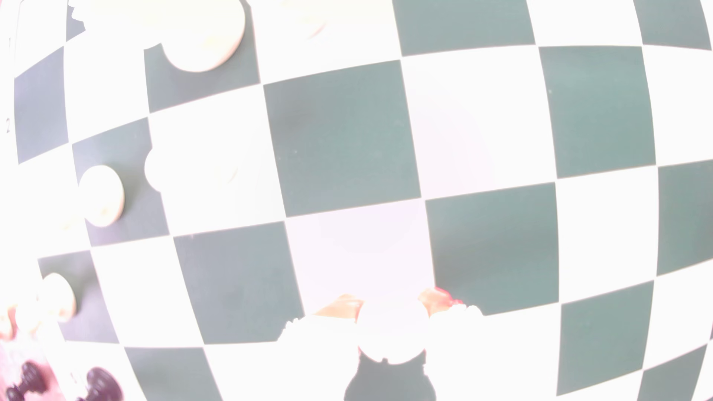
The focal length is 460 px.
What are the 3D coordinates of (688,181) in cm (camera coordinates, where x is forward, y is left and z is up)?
(11.6, -10.4, 0.9)

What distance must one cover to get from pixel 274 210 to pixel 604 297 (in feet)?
0.341

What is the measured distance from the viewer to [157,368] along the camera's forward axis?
0.454 ft

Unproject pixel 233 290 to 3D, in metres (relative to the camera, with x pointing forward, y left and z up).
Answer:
(0.130, 0.042, -0.024)

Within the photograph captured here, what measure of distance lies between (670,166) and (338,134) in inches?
4.08

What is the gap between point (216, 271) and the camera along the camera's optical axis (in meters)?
0.129

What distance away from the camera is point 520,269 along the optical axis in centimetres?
12.5

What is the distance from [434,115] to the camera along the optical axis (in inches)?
4.60

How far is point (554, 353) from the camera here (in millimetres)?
130

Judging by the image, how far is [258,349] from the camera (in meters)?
0.134

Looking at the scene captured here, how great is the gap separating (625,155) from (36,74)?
0.206 m

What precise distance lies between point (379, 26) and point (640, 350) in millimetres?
137

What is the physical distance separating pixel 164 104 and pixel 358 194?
6.4 cm

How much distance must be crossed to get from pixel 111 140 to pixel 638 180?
0.538ft

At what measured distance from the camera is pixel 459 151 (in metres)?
0.119

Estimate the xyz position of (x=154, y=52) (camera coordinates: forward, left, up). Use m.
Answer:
(0.115, 0.066, 0.048)

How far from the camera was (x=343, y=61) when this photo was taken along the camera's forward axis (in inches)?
4.52

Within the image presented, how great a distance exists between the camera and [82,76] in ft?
0.384
